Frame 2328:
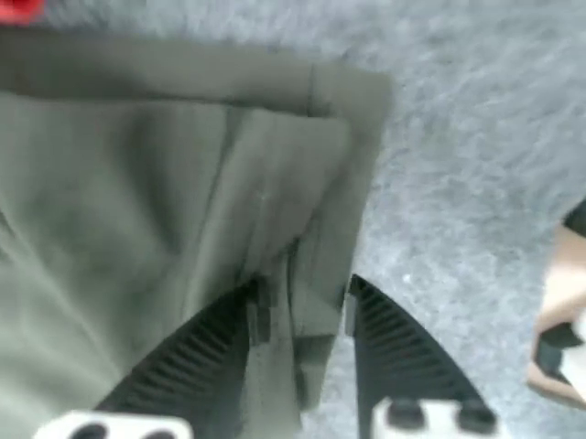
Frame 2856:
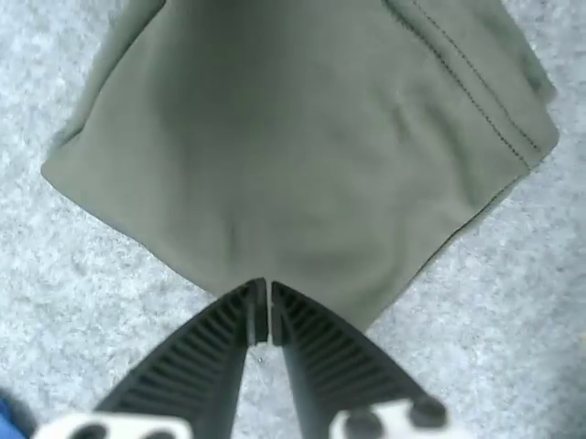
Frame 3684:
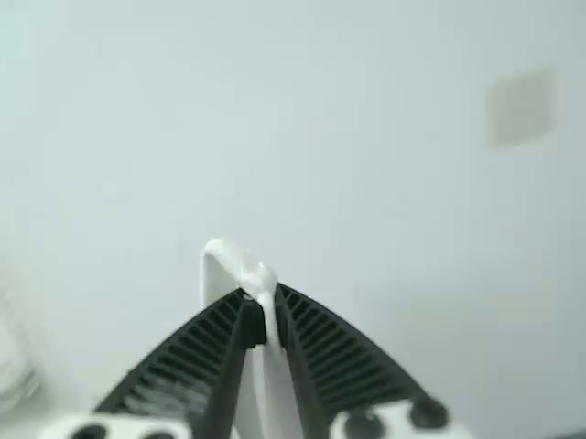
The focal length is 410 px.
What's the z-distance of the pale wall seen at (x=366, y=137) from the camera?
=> ~40.7 centimetres.
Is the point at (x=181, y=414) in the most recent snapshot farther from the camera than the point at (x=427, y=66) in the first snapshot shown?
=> No.
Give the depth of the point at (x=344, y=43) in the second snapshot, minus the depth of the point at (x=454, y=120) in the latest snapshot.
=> -23.4 centimetres.
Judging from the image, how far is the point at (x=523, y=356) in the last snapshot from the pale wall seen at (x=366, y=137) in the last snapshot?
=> ~30.1 centimetres.
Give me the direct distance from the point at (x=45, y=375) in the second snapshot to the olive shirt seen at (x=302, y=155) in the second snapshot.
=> ~18.8 centimetres.
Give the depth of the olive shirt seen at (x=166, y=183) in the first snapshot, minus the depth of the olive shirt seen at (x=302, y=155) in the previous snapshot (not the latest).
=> -7.7 centimetres.
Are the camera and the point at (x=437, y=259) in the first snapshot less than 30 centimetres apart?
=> Yes.
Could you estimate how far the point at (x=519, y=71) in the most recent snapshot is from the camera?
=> ~39.3 centimetres.
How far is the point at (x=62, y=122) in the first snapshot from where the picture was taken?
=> ~9.6 centimetres.
